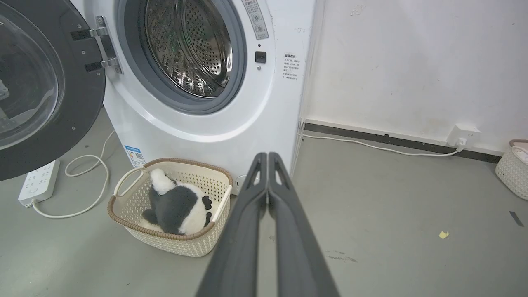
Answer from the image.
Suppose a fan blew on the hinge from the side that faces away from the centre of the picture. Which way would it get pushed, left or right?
Right.
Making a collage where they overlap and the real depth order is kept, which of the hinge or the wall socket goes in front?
The hinge.
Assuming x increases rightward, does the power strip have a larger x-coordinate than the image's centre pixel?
No.
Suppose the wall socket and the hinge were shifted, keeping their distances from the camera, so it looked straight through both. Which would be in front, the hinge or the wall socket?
The hinge.
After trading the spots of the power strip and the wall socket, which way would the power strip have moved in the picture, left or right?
Right.
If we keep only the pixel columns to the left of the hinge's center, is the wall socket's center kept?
No.
